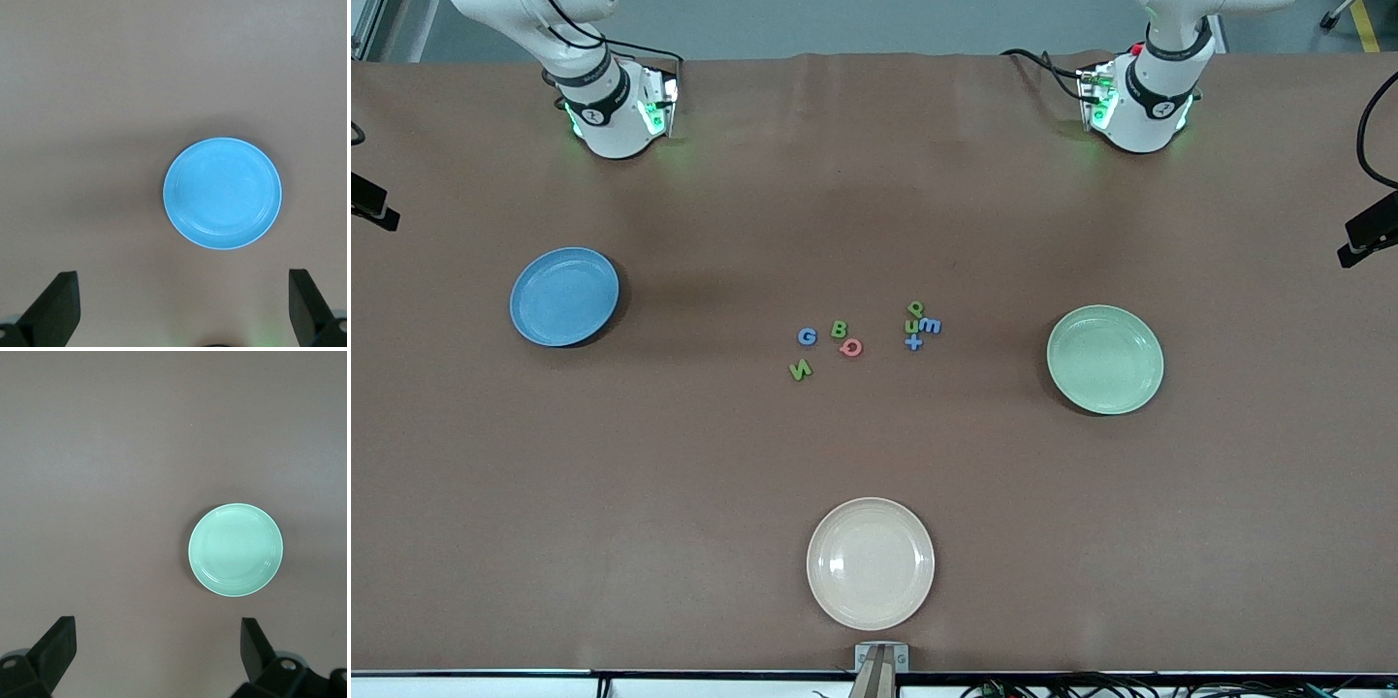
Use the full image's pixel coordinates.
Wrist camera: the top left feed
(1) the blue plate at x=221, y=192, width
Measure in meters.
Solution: 0.20 meters.
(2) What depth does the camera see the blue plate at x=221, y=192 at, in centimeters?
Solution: 62 centimeters.
